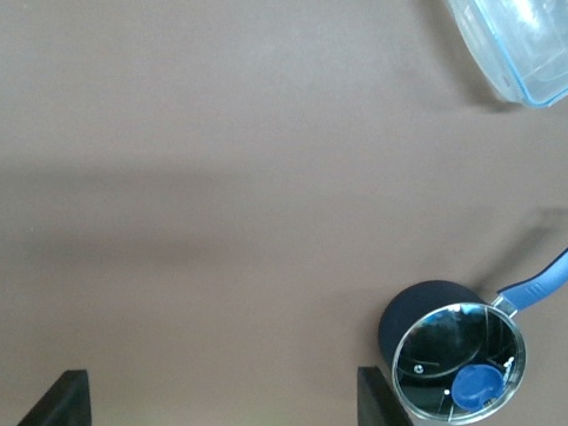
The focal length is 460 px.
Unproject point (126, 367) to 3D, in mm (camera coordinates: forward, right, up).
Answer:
(637, -225, -221)

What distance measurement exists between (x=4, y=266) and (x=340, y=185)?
1.521 ft

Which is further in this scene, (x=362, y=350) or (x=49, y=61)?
(x=362, y=350)

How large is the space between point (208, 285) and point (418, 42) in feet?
1.35

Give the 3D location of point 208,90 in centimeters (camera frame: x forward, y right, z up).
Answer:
(55.9, -9.4, 15.3)

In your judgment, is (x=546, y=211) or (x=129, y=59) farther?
(x=546, y=211)

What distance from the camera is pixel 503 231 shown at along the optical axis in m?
0.63

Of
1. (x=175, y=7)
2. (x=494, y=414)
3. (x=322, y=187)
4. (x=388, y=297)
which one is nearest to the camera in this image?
(x=175, y=7)

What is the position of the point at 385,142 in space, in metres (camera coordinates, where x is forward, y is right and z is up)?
(0.593, 0.129, 0.090)

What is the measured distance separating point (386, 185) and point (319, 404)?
336 millimetres

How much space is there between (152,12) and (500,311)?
53.8 cm

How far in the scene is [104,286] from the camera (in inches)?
23.90

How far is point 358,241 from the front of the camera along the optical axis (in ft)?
2.04

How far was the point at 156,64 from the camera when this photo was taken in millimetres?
547

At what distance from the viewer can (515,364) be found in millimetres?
550

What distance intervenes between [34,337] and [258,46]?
0.50 metres

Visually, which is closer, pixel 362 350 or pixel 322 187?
pixel 322 187

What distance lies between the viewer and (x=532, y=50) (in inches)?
20.76

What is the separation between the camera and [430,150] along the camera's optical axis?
60.0 cm

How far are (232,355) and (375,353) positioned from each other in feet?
0.68

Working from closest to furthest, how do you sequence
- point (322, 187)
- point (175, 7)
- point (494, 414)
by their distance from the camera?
point (175, 7), point (322, 187), point (494, 414)

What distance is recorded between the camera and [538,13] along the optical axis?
0.52 metres

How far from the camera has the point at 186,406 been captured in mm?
660
